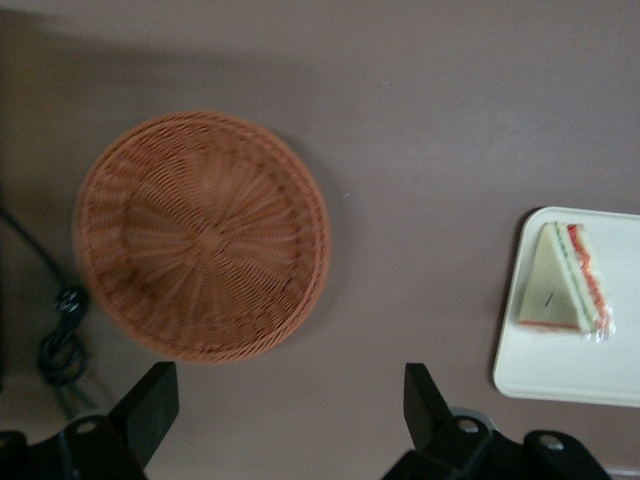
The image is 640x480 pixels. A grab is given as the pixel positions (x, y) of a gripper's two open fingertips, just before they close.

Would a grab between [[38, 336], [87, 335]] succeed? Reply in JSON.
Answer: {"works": true}

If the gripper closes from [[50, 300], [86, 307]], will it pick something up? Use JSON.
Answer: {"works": false, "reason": "off_balance"}

